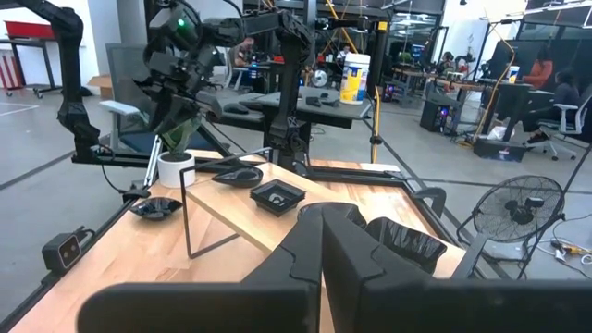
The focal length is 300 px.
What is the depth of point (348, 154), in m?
3.33
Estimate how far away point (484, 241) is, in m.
0.37
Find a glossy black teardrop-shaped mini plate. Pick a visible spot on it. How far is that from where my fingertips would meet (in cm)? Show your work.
Where the fingertips would meet: pixel (322, 219), depth ≈ 10.9 cm
Glossy black teardrop-shaped mini plate: pixel (243, 177), depth ≈ 51.0 cm
Ahead = object depth − fingertip depth = 51.0 − 10.9 = 40.1 cm
Right of the fingertips ≈ -9.5 cm
Down from the fingertips ≈ -0.4 cm
Distance = √(ahead² + right² + down²) = √(40.1² + (-9.5)² + (-0.4)²) = 41.2 cm
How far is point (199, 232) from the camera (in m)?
0.62
